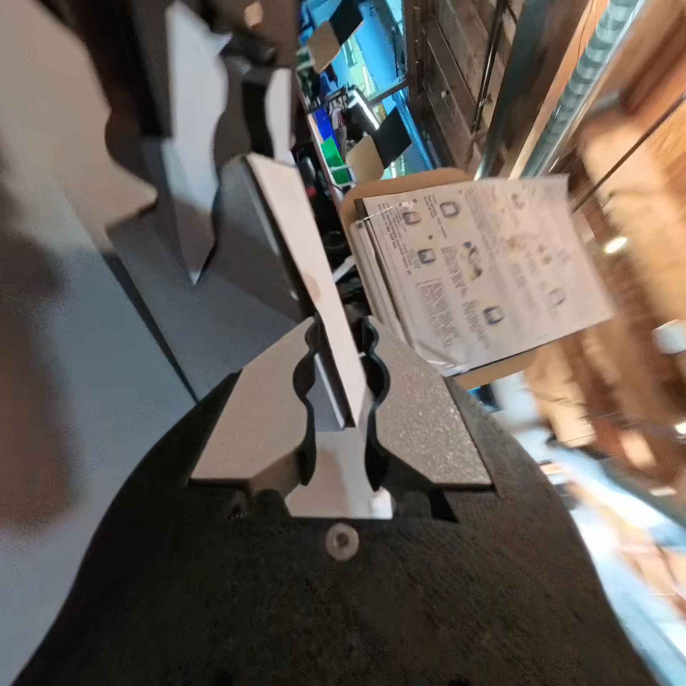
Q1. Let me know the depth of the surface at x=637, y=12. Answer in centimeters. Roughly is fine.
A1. 171 cm.

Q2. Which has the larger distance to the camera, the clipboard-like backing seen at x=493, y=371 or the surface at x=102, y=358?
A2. The clipboard-like backing seen at x=493, y=371.

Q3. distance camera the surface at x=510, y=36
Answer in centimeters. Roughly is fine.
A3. 370 cm.

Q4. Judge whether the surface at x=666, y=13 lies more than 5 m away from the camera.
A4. No.

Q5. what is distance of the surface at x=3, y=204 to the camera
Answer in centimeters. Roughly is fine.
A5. 14 cm.

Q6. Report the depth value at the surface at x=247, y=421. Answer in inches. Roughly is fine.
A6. 3 in.

